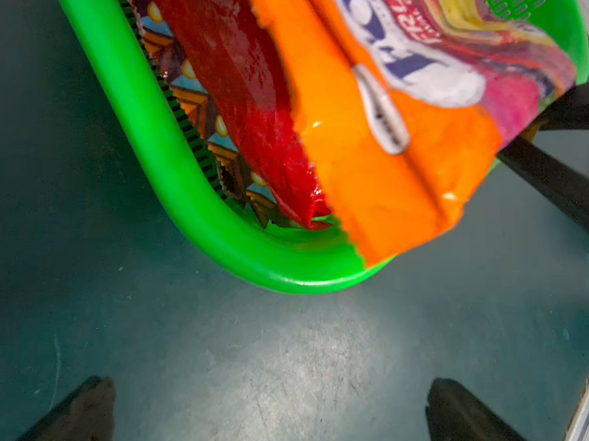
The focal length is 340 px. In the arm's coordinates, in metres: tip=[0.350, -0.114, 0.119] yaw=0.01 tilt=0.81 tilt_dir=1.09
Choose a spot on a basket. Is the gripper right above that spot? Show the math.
Basket: pixel (292, 261)
Where the gripper would land: (188, 346)
Offset right in the picture ≈ 0.014 m
Offset up in the picture ≈ 0.038 m
Picture right, in the arm's axes = (cos(yaw), sin(yaw)) = (cos(0.01), sin(0.01)) = (1.000, 0.010)
Picture up, in the arm's axes = (-sin(yaw), cos(yaw)) = (-0.010, 1.000)
Move = offset right × picture right + offset up × picture up = 0.014 × (1.000, 0.010) + 0.038 × (-0.010, 1.000) = (0.014, 0.038) m
Goal = tip + move = (0.350, -0.114) + (0.014, 0.038) = (0.364, -0.076) m
Distance to move = √(0.014² + 0.038²) = 0.040 m
Lined up (within 0.02 m)? 0.040 ≥ 0.02, so no
